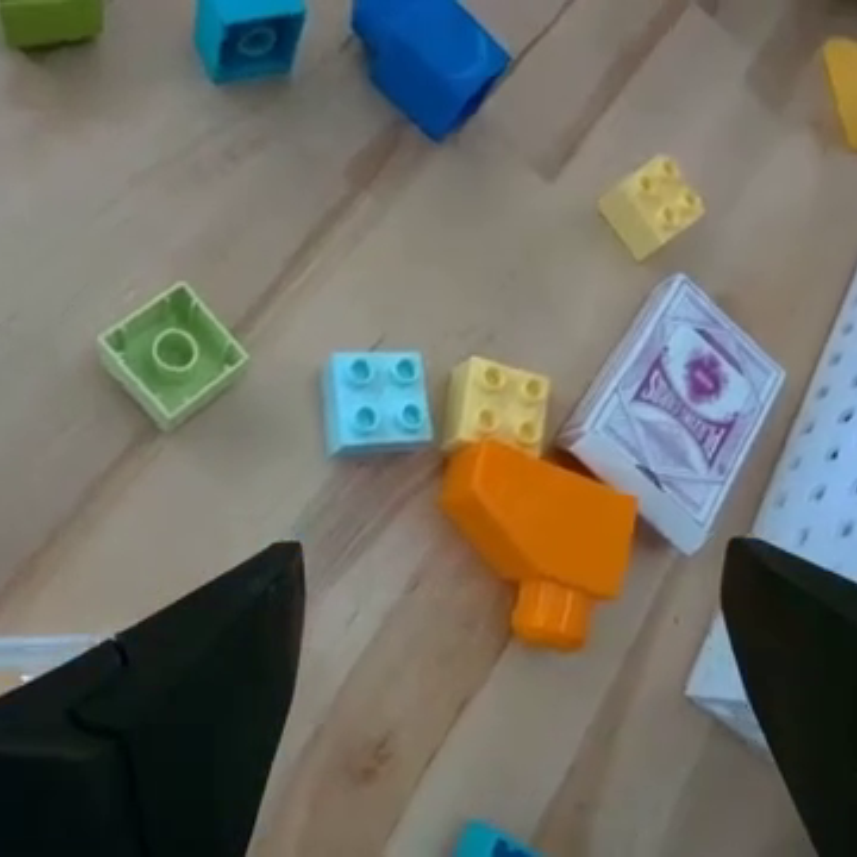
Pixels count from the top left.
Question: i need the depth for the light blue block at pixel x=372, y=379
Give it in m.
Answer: 0.255 m.

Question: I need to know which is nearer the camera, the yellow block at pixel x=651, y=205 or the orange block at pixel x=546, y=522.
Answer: The orange block.

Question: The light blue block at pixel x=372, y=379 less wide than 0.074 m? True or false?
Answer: True.

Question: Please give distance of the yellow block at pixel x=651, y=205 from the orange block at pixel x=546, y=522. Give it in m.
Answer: 0.151 m.

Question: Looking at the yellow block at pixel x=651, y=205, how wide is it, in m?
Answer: 0.036 m.

